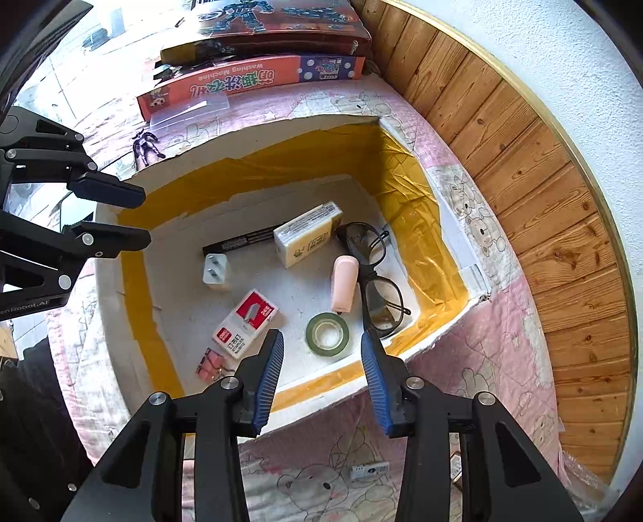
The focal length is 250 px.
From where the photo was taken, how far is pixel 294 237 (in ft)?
0.78

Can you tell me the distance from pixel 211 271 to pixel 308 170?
167 mm

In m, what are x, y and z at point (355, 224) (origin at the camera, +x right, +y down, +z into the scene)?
(0.043, -0.059, 0.299)

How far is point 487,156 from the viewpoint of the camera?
14.24 inches

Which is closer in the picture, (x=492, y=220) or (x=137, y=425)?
(x=137, y=425)

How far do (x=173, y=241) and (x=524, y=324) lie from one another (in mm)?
577

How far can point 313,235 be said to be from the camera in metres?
0.25

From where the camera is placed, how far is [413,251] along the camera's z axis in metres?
0.27

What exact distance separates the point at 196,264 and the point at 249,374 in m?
0.22

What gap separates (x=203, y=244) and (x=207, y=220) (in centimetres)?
3.2

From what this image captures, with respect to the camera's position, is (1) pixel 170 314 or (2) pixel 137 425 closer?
(2) pixel 137 425

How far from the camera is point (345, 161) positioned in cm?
29.3

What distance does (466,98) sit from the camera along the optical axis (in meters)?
0.33

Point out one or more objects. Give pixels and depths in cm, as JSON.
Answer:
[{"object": "marker", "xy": [241, 241], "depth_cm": 27.3}]

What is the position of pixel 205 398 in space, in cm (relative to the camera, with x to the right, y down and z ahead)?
(-3.8, 4.1, 6.6)

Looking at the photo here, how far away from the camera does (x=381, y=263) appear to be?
0.30 metres

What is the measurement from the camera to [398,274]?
306 millimetres

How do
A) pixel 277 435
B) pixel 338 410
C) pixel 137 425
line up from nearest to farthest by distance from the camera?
pixel 137 425 → pixel 277 435 → pixel 338 410
